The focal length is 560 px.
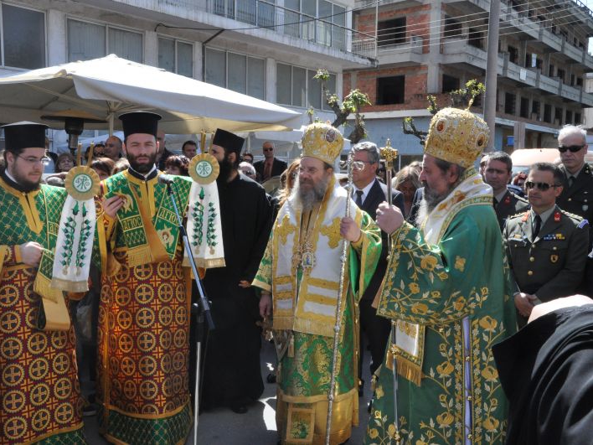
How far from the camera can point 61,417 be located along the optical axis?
3.49 meters

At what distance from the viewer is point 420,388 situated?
9.34ft

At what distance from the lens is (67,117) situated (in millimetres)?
6768

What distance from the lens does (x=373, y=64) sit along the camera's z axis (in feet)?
82.1

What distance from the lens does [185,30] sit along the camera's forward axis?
17425 mm

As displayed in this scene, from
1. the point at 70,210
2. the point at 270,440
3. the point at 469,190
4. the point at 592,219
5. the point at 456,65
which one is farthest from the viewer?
the point at 456,65

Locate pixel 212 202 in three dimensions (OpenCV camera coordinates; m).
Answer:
(-0.59, -0.14, 3.92)

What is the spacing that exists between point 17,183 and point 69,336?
103 centimetres

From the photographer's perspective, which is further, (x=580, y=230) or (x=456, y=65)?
(x=456, y=65)

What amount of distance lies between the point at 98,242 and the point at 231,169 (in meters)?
1.51

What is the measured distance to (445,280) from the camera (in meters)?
2.57

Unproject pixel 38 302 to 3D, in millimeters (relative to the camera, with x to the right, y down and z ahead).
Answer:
(-1582, 487, 3415)

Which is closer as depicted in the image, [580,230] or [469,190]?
[469,190]

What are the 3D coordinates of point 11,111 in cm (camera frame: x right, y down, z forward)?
(-349, -136, 682)

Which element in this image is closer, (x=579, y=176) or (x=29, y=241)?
(x=29, y=241)

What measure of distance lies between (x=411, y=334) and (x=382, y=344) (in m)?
2.04

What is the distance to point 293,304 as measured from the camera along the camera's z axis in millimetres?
3989

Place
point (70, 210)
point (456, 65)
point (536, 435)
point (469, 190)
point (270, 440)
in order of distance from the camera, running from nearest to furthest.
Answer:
1. point (536, 435)
2. point (469, 190)
3. point (70, 210)
4. point (270, 440)
5. point (456, 65)

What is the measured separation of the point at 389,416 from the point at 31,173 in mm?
2564

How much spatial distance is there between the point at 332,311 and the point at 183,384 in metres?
1.20

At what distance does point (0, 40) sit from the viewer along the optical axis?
1294 cm

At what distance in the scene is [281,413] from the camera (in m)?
4.01

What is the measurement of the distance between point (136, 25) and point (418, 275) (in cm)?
1570
